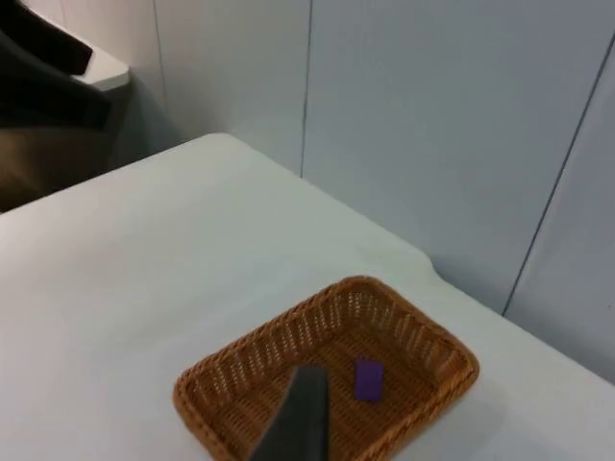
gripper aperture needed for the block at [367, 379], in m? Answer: Approximately 0.031 m.
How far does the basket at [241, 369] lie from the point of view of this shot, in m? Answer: Approximately 0.645 m.
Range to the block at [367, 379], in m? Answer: Approximately 0.656 m.
